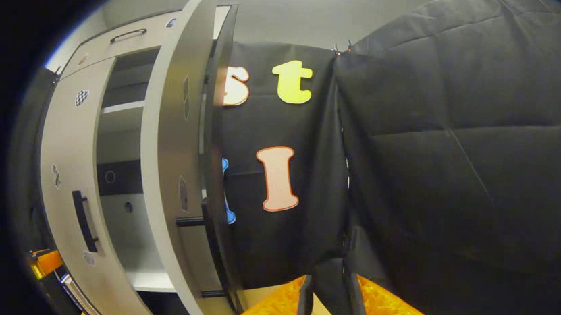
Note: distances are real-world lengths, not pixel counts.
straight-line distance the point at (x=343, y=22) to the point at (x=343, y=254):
157 centimeters
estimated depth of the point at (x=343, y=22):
112 centimeters
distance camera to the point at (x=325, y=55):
111 centimeters
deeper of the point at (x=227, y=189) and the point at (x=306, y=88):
the point at (x=306, y=88)
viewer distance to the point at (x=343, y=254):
94 centimeters
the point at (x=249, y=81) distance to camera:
97 centimeters
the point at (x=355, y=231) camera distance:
94 centimeters
